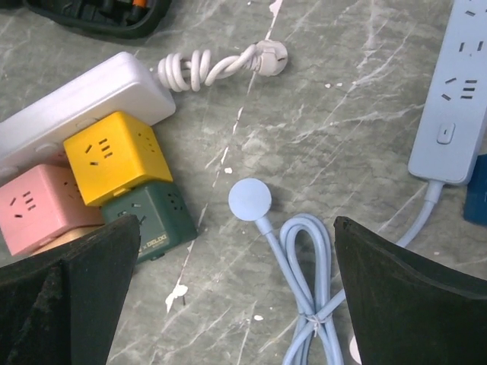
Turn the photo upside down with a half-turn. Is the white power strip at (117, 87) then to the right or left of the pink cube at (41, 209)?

left

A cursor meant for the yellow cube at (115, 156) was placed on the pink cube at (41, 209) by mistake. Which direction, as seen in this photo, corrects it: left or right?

right

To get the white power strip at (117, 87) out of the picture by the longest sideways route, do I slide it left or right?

right

